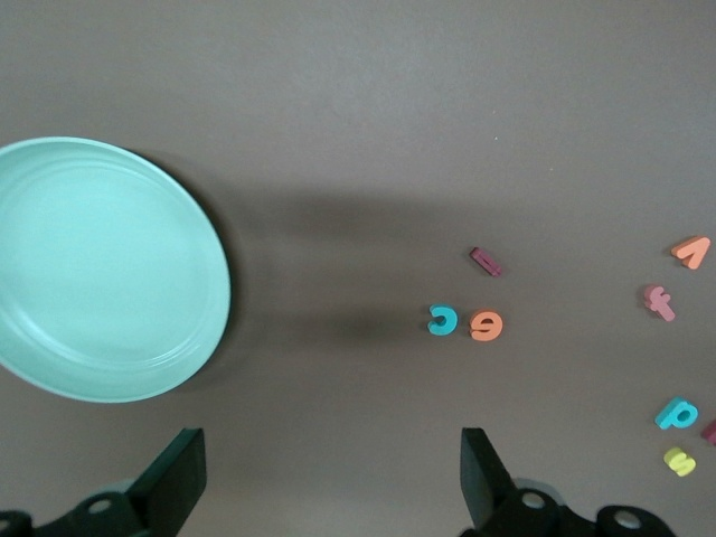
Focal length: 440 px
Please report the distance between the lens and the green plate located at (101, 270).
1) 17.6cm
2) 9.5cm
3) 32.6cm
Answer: 3) 32.6cm
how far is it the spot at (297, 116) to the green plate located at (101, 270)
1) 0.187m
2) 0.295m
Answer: 1) 0.187m
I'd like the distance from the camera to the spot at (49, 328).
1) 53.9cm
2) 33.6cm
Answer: 2) 33.6cm
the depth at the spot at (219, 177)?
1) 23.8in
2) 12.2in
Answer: 2) 12.2in
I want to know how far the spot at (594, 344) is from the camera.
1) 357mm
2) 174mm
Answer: 1) 357mm
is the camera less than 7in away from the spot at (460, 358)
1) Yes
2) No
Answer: 2) No
